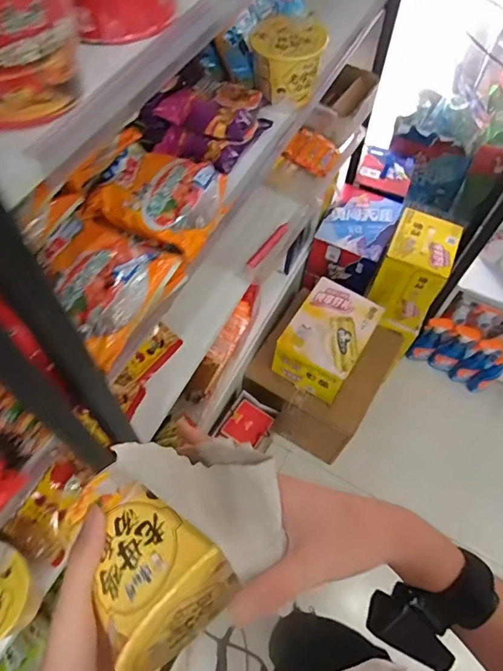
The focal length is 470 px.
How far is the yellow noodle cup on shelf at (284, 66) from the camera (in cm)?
83.7
